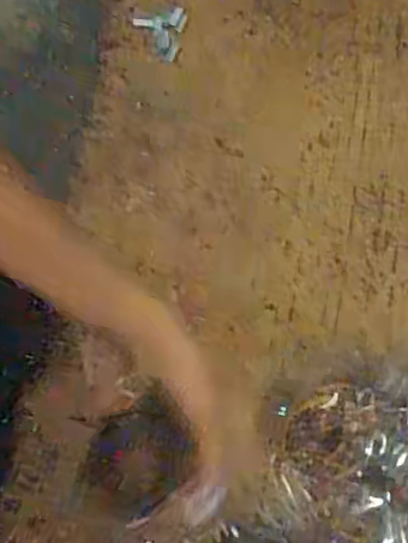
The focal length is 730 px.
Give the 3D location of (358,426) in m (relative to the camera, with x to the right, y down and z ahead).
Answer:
(0.165, 0.165, 0.764)

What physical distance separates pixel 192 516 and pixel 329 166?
1.615ft

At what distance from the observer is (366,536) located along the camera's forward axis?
0.760 m

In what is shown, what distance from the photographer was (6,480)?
0.513m

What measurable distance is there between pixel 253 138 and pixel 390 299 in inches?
10.13

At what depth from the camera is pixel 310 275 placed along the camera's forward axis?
0.853 metres

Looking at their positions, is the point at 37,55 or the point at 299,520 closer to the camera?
the point at 299,520

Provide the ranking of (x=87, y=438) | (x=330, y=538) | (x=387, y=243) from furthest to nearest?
(x=387, y=243)
(x=330, y=538)
(x=87, y=438)

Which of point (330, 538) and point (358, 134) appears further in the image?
point (358, 134)

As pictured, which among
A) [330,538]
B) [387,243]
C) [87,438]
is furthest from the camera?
[387,243]

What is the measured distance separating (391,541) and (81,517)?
380 mm

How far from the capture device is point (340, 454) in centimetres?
76.8

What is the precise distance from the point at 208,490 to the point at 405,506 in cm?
30.7

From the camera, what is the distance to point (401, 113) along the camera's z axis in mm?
893

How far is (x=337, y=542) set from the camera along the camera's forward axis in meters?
0.760

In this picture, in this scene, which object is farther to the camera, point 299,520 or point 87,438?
point 299,520

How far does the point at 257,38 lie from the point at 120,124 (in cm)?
20.7

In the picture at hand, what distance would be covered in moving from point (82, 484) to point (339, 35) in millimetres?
652

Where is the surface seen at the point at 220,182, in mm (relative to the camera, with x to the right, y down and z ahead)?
(21, -108, 881)

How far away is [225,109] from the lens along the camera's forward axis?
89.7 cm

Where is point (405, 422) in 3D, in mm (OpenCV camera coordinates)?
(218, 164, 771)

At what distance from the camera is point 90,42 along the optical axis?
0.897 metres

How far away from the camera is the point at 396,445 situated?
0.763m
